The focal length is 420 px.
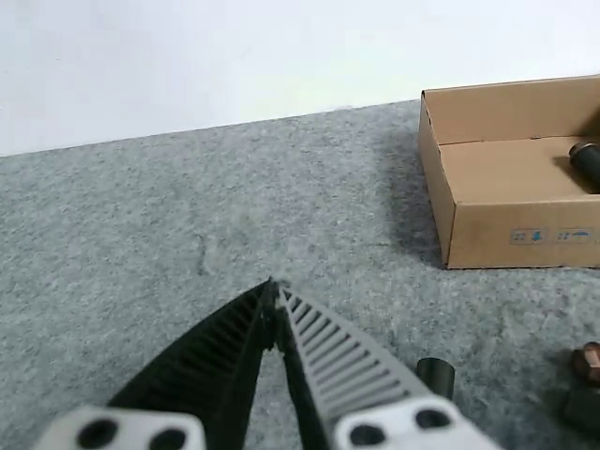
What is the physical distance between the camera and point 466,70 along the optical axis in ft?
1.392

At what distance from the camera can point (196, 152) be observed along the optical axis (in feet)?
1.385

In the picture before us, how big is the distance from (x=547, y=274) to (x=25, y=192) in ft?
1.442

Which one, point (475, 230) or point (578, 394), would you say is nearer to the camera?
point (578, 394)

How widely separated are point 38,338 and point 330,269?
186 mm

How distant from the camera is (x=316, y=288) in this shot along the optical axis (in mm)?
262

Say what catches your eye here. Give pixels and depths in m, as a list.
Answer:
- carpet [141,216]: 0.350 m

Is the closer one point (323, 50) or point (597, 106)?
point (597, 106)

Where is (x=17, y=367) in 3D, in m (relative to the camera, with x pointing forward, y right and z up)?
(0.248, -0.166, -0.083)

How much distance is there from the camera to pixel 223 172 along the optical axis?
0.385m

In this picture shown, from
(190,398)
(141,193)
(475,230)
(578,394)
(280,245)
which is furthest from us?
(141,193)

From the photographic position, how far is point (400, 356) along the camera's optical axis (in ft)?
0.717

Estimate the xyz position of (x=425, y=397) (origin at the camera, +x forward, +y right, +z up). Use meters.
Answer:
(0.081, 0.024, -0.033)

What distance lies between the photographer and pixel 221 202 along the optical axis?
34.9 cm

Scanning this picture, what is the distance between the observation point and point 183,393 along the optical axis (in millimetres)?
84

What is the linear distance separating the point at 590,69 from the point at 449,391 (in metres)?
0.398

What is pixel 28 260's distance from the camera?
0.325m

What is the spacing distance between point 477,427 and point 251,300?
129 millimetres
